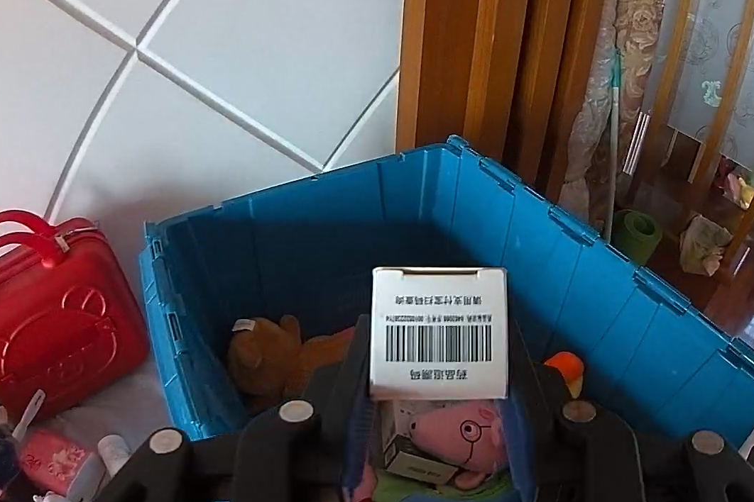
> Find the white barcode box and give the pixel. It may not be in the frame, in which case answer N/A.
(439, 331)
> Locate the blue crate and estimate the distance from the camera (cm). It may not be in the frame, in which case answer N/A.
(583, 264), 43.3 cm
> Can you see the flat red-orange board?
no
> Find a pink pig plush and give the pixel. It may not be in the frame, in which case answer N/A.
(463, 437)
